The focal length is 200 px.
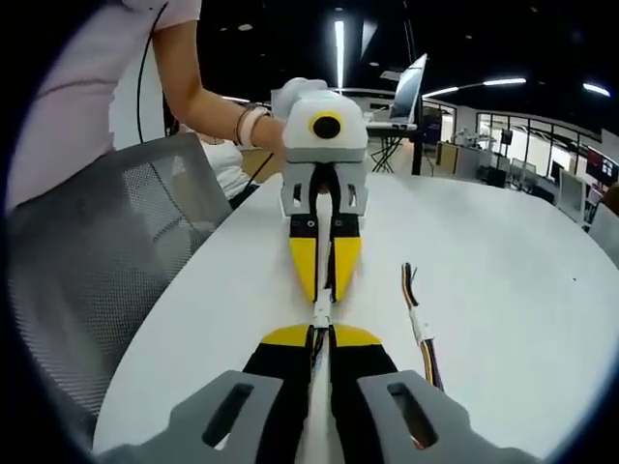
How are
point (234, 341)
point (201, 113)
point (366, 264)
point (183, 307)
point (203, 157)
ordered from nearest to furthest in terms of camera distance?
point (234, 341), point (183, 307), point (366, 264), point (201, 113), point (203, 157)

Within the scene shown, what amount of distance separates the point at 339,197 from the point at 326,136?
55 mm

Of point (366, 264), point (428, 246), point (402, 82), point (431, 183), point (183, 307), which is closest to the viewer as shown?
point (183, 307)

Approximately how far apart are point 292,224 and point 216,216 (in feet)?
0.689

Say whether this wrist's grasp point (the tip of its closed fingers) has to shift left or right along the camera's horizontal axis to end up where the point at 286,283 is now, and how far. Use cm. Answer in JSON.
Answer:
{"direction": "left", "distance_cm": 4.0}

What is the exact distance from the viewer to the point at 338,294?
143mm

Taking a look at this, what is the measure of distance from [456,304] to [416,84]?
59.0 cm

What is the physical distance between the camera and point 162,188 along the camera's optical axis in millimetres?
221

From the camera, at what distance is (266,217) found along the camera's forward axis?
0.313 m

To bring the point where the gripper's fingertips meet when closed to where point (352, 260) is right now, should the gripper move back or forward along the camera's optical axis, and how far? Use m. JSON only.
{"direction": "forward", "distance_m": 0.022}

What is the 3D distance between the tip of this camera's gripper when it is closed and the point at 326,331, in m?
0.012

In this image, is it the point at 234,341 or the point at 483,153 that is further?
the point at 483,153

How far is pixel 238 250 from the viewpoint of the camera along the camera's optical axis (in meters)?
0.236

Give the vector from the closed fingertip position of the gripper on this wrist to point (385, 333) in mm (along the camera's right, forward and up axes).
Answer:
(40, 8, -19)

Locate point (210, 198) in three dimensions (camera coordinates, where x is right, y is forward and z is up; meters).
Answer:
(-0.178, 0.305, 0.061)

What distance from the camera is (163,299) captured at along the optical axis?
0.160m

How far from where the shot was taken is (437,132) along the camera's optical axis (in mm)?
4297

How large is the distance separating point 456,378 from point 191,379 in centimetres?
18.5

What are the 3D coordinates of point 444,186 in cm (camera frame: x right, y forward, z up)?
(35.2, 47.5, 13.6)

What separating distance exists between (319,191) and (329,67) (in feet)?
15.915

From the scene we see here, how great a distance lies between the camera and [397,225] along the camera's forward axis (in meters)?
0.280

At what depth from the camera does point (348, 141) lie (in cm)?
16.5

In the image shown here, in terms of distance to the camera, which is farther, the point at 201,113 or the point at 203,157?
the point at 203,157

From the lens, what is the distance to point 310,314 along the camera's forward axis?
15.5 centimetres

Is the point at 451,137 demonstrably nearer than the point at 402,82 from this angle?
No

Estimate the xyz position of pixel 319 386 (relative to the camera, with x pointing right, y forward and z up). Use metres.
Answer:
(0.002, 0.103, -0.095)

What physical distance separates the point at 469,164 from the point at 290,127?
4.740 meters
